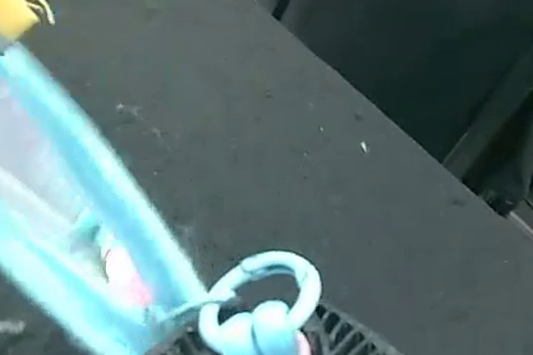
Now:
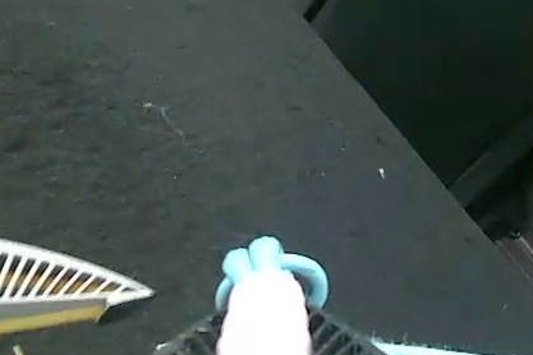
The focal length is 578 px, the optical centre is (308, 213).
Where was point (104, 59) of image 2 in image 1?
[68, 68]
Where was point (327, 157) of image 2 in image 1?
[306, 138]
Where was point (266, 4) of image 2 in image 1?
[226, 1]
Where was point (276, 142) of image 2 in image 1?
[253, 129]
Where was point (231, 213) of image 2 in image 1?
[216, 202]
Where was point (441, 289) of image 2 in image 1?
[438, 252]
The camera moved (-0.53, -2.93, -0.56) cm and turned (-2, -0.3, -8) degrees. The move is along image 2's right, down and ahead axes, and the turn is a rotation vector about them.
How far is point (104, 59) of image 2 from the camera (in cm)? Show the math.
Match in image 1: (68, 68)
Lens distortion: small
With the camera's turn undone = (68, 68) rotated by (2, 0.3, 8) degrees = (93, 15)
Shift in y = 15 - 59 = -44 px
Pixels from centre = 15 - 213 = -198 px
Depth = (focal length * move down - pixels from centre * move ahead) / shift = (578 * (-2.93) - (-198) * (-0.56)) / (-44) = (-1693.54 - 110.88) / (-44) = -1804.42 / (-44) = 41.0 cm
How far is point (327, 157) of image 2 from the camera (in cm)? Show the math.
Match in image 1: (306, 138)
Lens distortion: small
With the camera's turn undone = (306, 138) rotated by (2, 0.3, 8) degrees = (321, 118)
Shift in y = 118 - 157 = -39 px
Pixels from centre = 118 - 213 = -95 px
Depth = (focal length * move down - pixels from centre * move ahead) / shift = (578 * (-2.93) - (-95) * (-0.56)) / (-39) = (-1693.54 - 53.2) / (-39) = -1746.74 / (-39) = 44.8 cm
